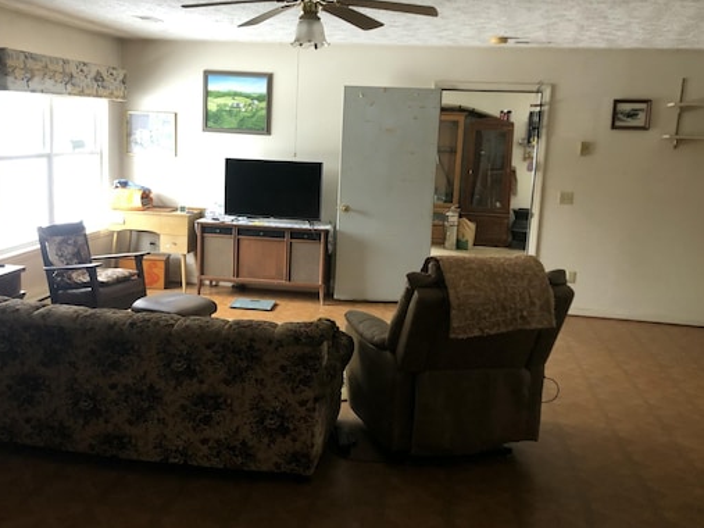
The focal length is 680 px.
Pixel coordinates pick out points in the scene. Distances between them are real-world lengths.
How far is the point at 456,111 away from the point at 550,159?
119 inches

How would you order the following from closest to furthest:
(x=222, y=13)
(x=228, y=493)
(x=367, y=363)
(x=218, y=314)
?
(x=228, y=493), (x=367, y=363), (x=222, y=13), (x=218, y=314)

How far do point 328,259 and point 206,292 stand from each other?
122 cm

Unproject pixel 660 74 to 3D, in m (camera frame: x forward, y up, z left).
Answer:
(6.08, 1.68, -2.72)

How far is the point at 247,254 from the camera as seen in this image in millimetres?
6258

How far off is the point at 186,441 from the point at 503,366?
1.53 m

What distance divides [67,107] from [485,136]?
215 inches

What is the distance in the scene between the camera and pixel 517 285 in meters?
3.15

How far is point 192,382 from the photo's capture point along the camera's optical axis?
2.94 metres

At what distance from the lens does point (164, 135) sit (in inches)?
264

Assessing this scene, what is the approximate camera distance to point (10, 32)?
16.0 feet

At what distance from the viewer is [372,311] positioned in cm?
615

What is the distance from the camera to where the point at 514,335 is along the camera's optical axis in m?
3.22

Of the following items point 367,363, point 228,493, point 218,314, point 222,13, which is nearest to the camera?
point 228,493

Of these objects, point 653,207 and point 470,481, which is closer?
point 470,481

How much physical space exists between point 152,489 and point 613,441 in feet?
7.98

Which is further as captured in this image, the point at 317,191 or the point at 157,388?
the point at 317,191

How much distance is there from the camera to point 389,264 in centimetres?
633

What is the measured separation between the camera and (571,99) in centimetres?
623

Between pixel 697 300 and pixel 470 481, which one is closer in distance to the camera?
pixel 470 481

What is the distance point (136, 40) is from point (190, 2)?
101 inches

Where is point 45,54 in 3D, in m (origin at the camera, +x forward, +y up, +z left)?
(5.26, 1.67, 2.46)

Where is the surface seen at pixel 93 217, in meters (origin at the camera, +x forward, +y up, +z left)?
(6.53, 0.46, 2.54)
